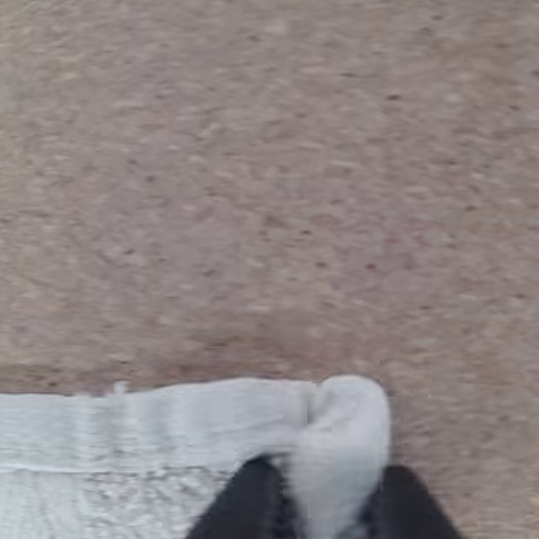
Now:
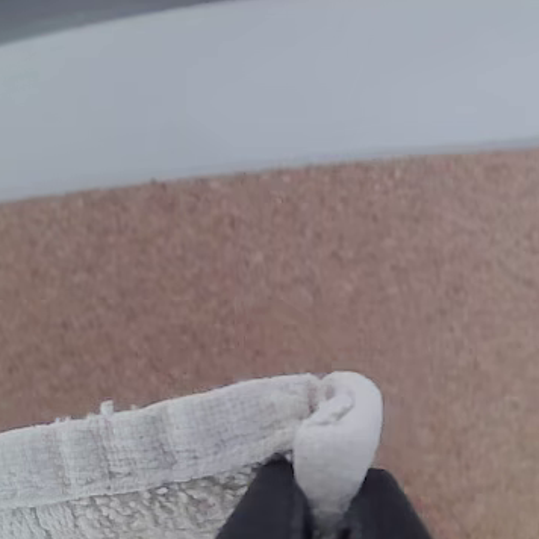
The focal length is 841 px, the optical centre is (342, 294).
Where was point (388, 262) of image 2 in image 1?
[533, 59]
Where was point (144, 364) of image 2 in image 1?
[51, 224]
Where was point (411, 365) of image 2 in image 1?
out of view
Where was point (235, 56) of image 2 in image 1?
out of view
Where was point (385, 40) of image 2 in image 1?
out of view
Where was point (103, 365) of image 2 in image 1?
out of view
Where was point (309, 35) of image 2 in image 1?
out of view
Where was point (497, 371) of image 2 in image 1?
out of view
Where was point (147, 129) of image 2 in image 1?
out of view
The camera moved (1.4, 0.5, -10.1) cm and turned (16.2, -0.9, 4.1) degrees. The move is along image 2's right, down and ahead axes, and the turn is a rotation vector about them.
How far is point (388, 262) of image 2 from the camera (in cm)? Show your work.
In image 1: (533, 59)
Lens distortion: too large to triangulate
Estimated depth ≈ 20.5 cm
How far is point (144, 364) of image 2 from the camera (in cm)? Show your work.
In image 1: (51, 224)
Lens distortion: too large to triangulate
Estimated depth ≈ 20.2 cm
